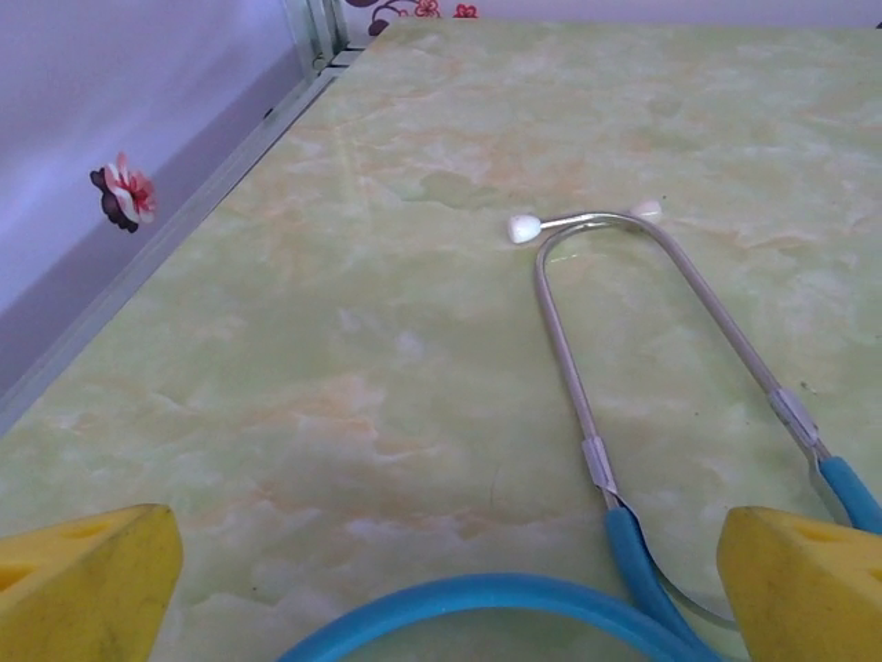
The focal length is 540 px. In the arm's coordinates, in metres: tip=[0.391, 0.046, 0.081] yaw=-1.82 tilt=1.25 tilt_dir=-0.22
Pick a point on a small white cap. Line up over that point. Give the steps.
Small white cap: pixel (525, 226)
Going straight down, the gripper lands at: (465, 600)
Gap right in the picture ≈ 0.028 m
Gap up in the picture ≈ 0.152 m
Picture right, in the arm's axes = (cos(yaw), sin(yaw)) = (cos(-1.82), sin(-1.82)) = (-0.247, -0.969)
Picture up, in the arm's axes = (-sin(yaw), cos(yaw)) = (0.969, -0.247)
Move = gap right * picture right + gap up * picture up = 0.028 * (-0.247, -0.969) + 0.152 * (0.969, -0.247) = (0.140, -0.065) m
New position = tip + move = (0.391, 0.046) + (0.140, -0.065) = (0.531, -0.019) m
Length of the move = sqrt(0.140^2 + (-0.065)^2) = 0.154 m
Lined up to begin with (within 0.02 m)? 0.154 >= 0.02, so no
